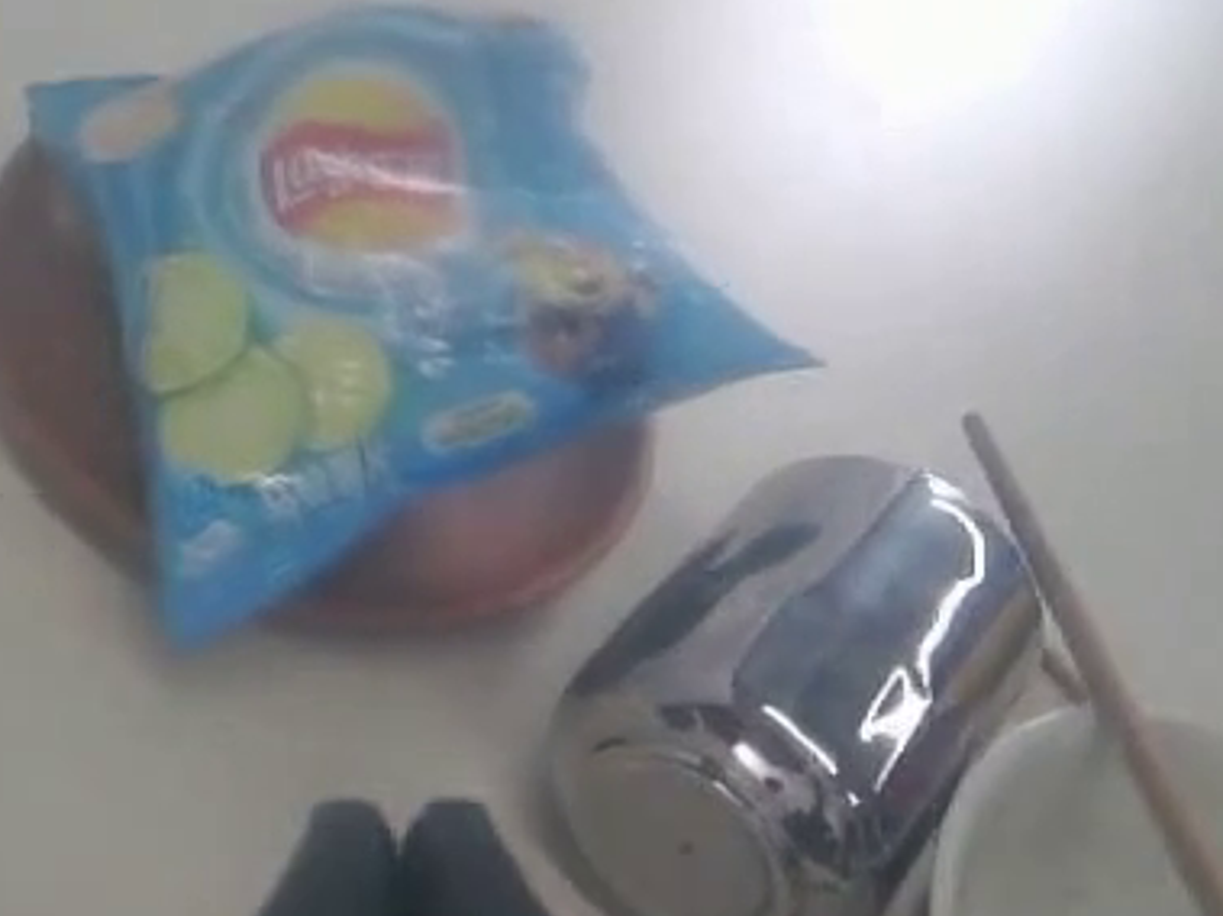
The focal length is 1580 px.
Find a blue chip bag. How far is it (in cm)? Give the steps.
Location: (392, 282)
Edge pixels: (278, 33), (479, 473)
Size in the image = sqrt((479 - 278)^2 + (473 - 33)^2) = 484 px
Physical size: about 9.3 cm
Depth = focal length * physical size / size in the image = 1580 * 9.3 / 484 = 30.4 cm
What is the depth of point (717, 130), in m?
0.471
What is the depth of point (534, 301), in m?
0.298
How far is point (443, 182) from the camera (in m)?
0.303
